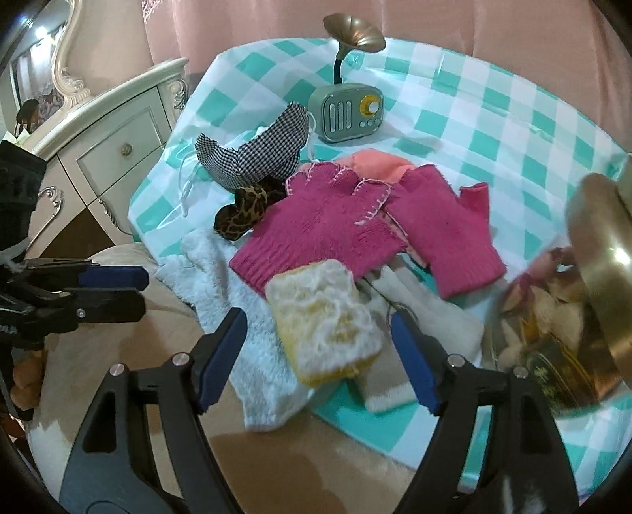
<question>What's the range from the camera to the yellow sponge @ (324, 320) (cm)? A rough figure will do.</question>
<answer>11 centimeters.</answer>
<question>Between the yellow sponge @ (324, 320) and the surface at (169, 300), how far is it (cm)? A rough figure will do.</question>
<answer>16 centimeters.</answer>
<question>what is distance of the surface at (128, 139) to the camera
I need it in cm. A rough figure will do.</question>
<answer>37 centimeters.</answer>
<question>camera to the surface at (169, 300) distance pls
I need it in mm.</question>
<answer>185 millimeters.</answer>
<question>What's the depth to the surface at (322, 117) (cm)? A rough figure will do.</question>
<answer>32 centimeters.</answer>
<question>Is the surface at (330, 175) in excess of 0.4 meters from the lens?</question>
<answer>No.</answer>
